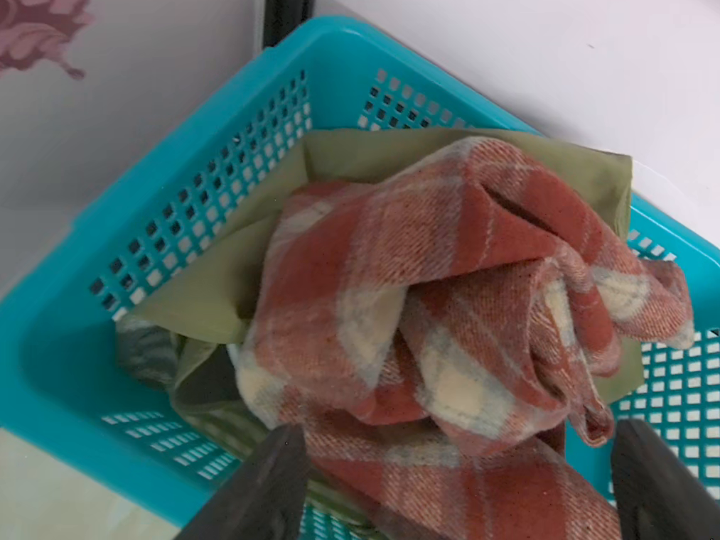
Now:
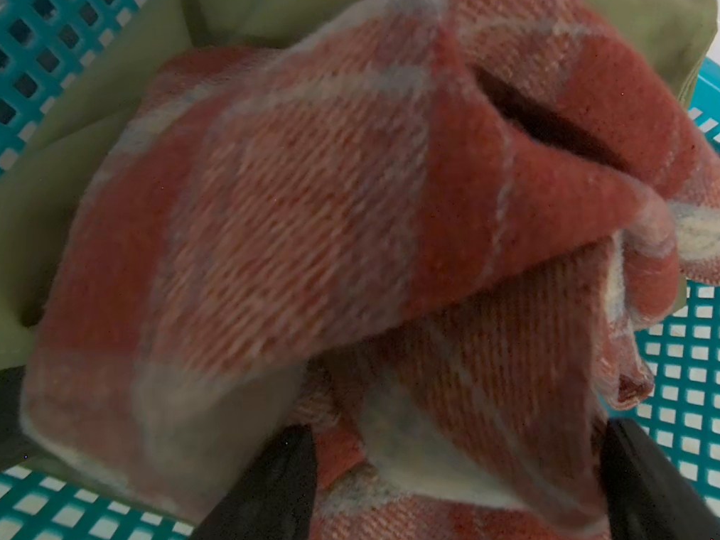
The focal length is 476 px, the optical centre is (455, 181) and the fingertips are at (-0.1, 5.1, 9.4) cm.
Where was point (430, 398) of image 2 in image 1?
[458, 329]
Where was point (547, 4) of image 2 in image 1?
[511, 156]
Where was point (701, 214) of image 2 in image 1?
[615, 277]
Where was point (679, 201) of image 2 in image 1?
[598, 266]
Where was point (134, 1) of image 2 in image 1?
[278, 155]
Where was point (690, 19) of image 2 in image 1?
[615, 171]
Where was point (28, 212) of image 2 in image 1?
[233, 265]
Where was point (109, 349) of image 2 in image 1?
[319, 295]
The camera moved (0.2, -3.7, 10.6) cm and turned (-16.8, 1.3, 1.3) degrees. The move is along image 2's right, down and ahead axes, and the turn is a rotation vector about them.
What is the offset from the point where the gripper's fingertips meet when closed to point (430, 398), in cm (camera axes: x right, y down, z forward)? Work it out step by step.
Match in image 1: (458, 329)
Lens distortion: small
Without the rotation = (458, 329) rotated by (16.8, -1.3, -1.3) degrees = (449, 185)
Shift in y = 185 - 398 = -213 px
Pixels from centre = 185 - 181 = 4 px
Depth = (focal length * move down - pixels from centre * move ahead) / shift = (476 * (-3.7) - 4 * 10.6) / (-213) = (-1761.2 - 42.4) / (-213) = -1803.6 / (-213) = 8.5 cm
Right of the camera: about -0.4 cm
Down from the camera: about 3.6 cm
From the fingertips = (right, down, depth) - fingertips = (-0.4, 3.6, 8.5) - (-0.1, 5.1, 9.4) = (-0.3, -1.5, -0.9) cm
Between the fingers? maybe
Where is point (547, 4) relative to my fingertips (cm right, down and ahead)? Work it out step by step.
Match in image 1: (511, 156)
Lens distortion: small
Without the rotation = (511, 156) rotated by (16.8, -1.3, -1.3) degrees = (501, 9)
Shift in x = 501 - 547 = -46 px
Pixels from centre = 501 - 455 = 46 px
Depth = (focal length * move right - pixels from centre * move ahead) / shift = (476 * 0.2 - 46 * 10.6) / (-46) = (95.2 - 487.6) / (-46) = -392.4 / (-46) = 8.5 cm
Right of the camera: about 1.7 cm
Down from the camera: about -3.0 cm
From the fingertips = (right, down, depth) - fingertips = (1.7, -3.0, 8.5) - (-0.1, 5.1, 9.4) = (1.8, -8.1, -0.9) cm
Between the fingers? no
